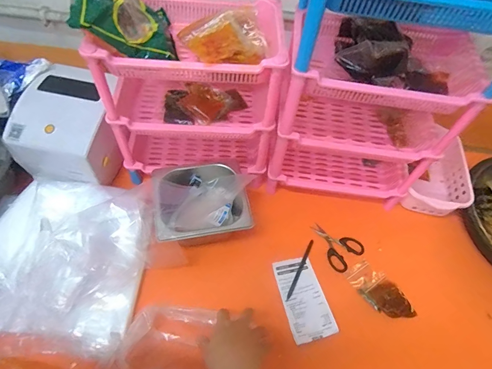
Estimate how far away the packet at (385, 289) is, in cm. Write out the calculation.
Edge pixels: (354, 264), (412, 317)
Real span parallel to the image plane: about 15.4 cm
Apparent span = sqrt((412 - 354)^2 + (317 - 264)^2) = 79 px
Focal length: about 330 px
Depth = focal length * real span / apparent span = 330 * 15.4 / 79 = 64.3 cm
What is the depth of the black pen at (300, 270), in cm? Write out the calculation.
Edge pixels: (312, 239), (286, 301)
Real span parallel to the image plane: about 13.4 cm
Apparent span = sqrt((312 - 286)^2 + (301 - 239)^2) = 67 px
Depth = focal length * real span / apparent span = 330 * 13.4 / 67 = 66.0 cm
